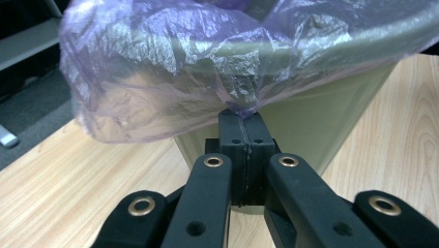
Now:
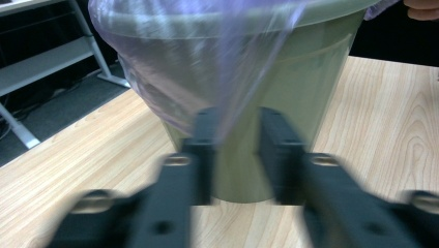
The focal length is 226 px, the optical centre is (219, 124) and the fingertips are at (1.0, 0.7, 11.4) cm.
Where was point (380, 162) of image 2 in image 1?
[394, 163]
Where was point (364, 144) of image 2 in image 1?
[376, 143]
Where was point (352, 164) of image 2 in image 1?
[367, 166]
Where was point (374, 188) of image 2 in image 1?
[391, 191]
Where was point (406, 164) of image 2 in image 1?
[419, 164]
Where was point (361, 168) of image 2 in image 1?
[376, 170]
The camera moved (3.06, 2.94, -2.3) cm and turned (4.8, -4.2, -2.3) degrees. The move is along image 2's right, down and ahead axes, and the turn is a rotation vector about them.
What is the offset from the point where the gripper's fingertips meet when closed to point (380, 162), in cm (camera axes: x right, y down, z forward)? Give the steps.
In image 1: (394, 163)
Lens distortion: small
Without the rotation = (394, 163) rotated by (-4.8, 4.2, 2.3) degrees = (424, 194)
Disparity in x = 424 - 380 = 44 px
Pixels from centre = 424 - 219 = 205 px
Depth = (focal length × move right - pixels from centre × move ahead) / disparity = (226 × 3.06 - 205 × (-2.3)) / 44 = (691.56 - (-471.5)) / 44 = 1163.06 / 44 = 26.4 cm
Right of the camera ≈ 19.1 cm
Down from the camera ≈ 4.6 cm
Offset = (right, down, depth) - fingertips = (19.1, 4.6, 26.4) - (1.0, 0.7, 11.4) = (18.1, 3.9, 15.0) cm
Is that point where the fingertips would close? no
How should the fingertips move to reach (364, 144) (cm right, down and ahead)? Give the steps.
In image 1: (376, 143)
Lens distortion: small
Without the rotation = (376, 143) rotated by (-4.8, 4.2, 2.3) degrees = (403, 171)
Disparity in x = 403 - 364 = 39 px
Pixels from centre = 403 - 219 = 184 px
Depth = (focal length × move right - pixels from centre × move ahead) / disparity = (226 × 3.06 - 184 × (-2.3)) / 39 = (691.56 - (-423.2)) / 39 = 1114.76 / 39 = 28.6 cm
Right of the camera ≈ 18.6 cm
Down from the camera ≈ 2.6 cm
Offset = (right, down, depth) - fingertips = (18.6, 2.6, 28.6) - (1.0, 0.7, 11.4) = (17.6, 1.9, 17.2) cm
Is that point where the fingertips would close? no
